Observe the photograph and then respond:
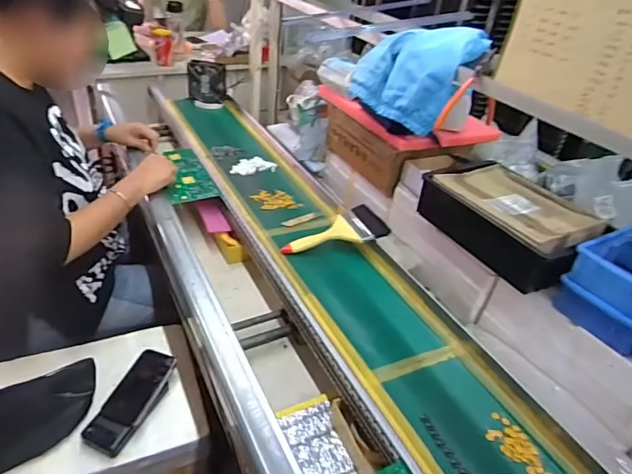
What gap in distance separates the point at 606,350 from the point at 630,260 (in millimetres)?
153

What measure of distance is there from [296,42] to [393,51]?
104.7 cm

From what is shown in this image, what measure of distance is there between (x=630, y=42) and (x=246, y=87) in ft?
4.18

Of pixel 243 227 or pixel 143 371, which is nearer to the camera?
pixel 143 371

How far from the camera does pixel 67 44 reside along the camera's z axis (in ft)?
2.83

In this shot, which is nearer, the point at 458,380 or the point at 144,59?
the point at 458,380

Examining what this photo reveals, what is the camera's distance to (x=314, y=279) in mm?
866

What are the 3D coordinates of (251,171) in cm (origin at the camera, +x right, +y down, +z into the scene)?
(-16.2, -16.3, 112.4)

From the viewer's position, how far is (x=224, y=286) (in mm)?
966

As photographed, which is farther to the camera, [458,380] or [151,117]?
[151,117]

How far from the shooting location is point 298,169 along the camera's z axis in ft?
3.74

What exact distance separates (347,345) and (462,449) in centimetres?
20.9

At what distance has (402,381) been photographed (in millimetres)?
672

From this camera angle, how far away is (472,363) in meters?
0.71

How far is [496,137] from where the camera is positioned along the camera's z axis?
981 mm

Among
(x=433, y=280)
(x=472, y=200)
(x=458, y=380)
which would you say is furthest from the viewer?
(x=433, y=280)

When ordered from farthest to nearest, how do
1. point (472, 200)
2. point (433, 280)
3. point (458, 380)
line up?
point (433, 280) → point (472, 200) → point (458, 380)

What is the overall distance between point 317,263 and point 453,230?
26.1cm

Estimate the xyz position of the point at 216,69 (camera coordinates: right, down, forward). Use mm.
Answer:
(-309, -516, 1389)

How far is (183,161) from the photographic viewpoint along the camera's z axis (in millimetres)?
1160

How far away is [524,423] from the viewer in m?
0.64

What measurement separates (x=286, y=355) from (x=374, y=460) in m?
0.26

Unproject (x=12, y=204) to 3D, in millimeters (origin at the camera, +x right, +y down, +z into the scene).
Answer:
(-570, -61, 828)
